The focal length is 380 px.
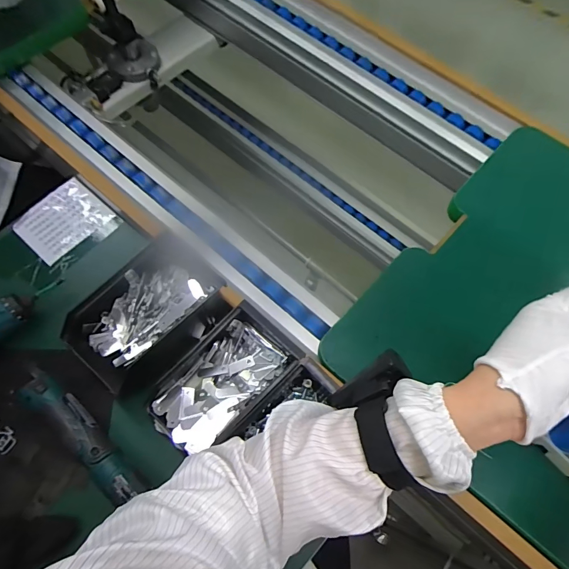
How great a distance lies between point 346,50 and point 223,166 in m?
0.569

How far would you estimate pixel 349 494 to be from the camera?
27.2cm

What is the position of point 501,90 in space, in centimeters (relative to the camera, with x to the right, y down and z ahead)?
(115.3, -100.0, 215.0)

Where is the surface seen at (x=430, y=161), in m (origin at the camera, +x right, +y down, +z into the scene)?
(0.257, -0.208, 0.697)

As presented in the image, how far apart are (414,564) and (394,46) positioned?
122.0cm

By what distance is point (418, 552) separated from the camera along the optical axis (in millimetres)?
966

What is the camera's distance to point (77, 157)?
23.74 inches

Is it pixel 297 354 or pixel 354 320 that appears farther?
pixel 354 320

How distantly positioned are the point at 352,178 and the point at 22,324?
1.499 m

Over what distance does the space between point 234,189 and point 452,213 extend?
0.829 m

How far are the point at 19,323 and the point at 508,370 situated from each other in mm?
551

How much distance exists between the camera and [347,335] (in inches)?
18.17

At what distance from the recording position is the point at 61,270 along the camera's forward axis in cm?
55.7

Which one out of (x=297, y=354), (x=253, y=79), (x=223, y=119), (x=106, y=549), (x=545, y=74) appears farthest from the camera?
(x=545, y=74)

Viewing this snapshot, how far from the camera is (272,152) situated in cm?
109.4

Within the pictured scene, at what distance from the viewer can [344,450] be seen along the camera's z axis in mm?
278

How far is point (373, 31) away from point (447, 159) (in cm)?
26.3

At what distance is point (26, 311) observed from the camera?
51.0 centimetres

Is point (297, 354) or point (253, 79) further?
point (253, 79)

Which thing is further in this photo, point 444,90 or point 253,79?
point 253,79

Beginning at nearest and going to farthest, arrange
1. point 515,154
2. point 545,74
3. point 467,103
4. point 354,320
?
point 354,320, point 515,154, point 467,103, point 545,74

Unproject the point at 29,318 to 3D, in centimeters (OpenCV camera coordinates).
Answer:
(-33.2, 4.9, 51.3)

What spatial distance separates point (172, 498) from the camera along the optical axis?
27.4cm
